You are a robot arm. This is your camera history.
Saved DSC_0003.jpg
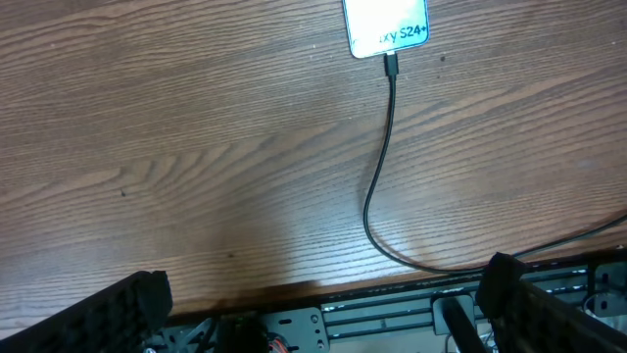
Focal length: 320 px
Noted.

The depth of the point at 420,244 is 37.3 cm.
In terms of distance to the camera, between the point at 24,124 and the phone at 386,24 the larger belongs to the point at 24,124.
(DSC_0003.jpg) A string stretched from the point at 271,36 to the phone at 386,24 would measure 11.3 cm.
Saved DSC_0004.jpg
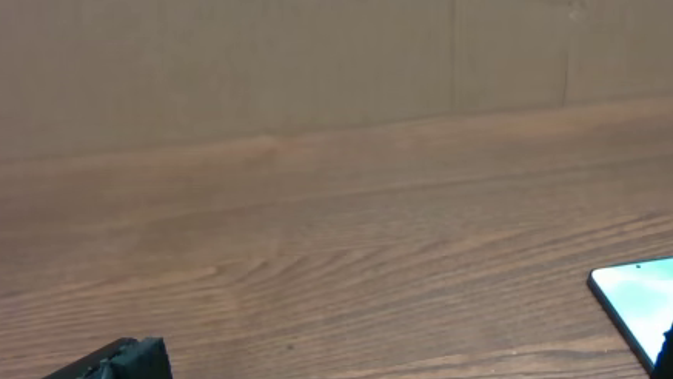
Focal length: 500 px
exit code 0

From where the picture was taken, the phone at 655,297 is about 30.5 cm away.
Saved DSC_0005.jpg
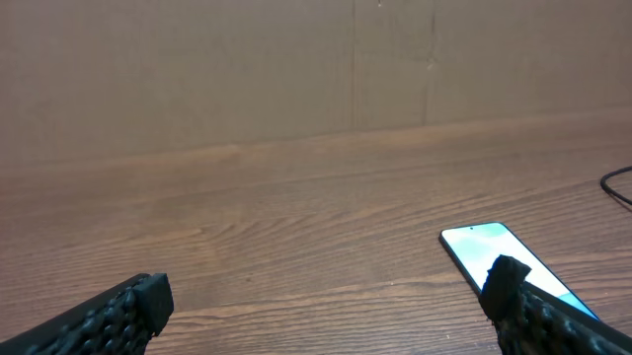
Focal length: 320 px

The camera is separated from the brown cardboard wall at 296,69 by 57.4 cm.
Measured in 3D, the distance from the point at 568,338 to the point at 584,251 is 35.1 cm.
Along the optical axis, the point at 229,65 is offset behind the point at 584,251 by 23.3 cm.
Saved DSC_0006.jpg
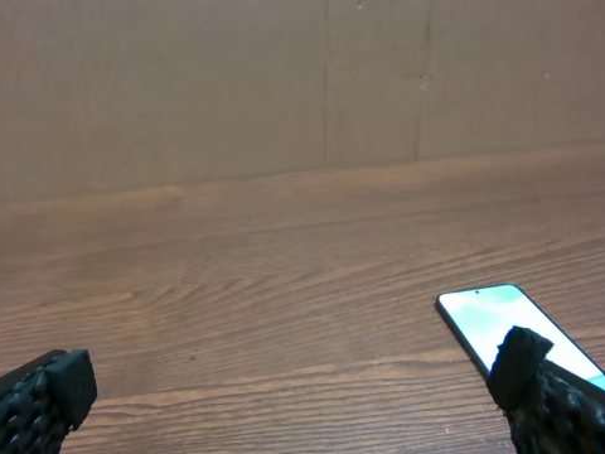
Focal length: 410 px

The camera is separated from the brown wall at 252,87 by 57.0 cm.
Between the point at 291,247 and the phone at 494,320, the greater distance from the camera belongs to the point at 291,247.
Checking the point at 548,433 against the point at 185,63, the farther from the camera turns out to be the point at 185,63.
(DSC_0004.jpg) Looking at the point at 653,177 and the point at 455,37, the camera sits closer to the point at 653,177.
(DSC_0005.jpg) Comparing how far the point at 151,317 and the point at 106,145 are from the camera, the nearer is the point at 151,317.
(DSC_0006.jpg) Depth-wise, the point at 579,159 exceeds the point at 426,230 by 16.4 cm.
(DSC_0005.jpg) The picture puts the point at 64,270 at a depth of 35.0 cm.
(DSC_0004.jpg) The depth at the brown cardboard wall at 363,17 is 57.3 cm.
